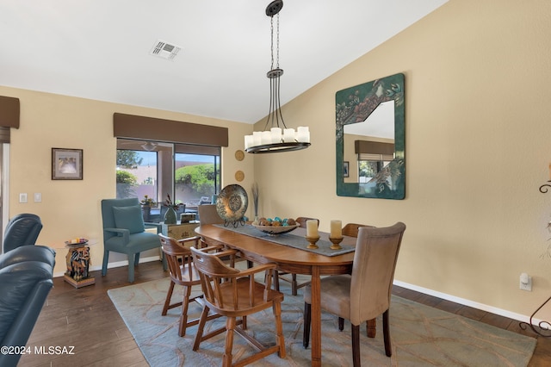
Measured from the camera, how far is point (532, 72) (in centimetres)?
257

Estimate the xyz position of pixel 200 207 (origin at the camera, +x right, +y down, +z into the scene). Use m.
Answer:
(-0.93, 0.29, 3.58)

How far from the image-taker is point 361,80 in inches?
152

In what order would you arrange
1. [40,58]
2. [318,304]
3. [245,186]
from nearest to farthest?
[318,304] < [40,58] < [245,186]

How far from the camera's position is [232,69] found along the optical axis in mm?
3859

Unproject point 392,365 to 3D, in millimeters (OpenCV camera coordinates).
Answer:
(795, 1242, 1979)

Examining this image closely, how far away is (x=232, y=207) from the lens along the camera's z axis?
319cm

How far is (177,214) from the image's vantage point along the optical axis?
510 centimetres

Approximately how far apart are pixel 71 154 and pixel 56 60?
1.23 metres

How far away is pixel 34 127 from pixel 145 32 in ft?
6.68

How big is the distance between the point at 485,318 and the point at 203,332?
2.55m

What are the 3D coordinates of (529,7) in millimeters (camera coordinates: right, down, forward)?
(2264, -1567, 2582)

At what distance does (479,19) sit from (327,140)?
2.14 metres

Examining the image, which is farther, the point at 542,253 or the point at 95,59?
the point at 95,59

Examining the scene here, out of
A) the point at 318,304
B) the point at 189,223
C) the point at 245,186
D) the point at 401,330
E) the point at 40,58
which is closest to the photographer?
the point at 318,304

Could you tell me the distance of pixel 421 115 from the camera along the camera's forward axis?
10.8ft

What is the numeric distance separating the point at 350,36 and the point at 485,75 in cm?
147

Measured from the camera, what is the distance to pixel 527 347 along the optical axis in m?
2.18

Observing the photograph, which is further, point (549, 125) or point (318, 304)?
point (549, 125)

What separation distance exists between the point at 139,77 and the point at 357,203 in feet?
10.8

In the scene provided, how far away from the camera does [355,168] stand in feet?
12.8

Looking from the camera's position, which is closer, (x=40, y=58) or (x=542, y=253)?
(x=542, y=253)

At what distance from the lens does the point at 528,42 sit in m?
2.59
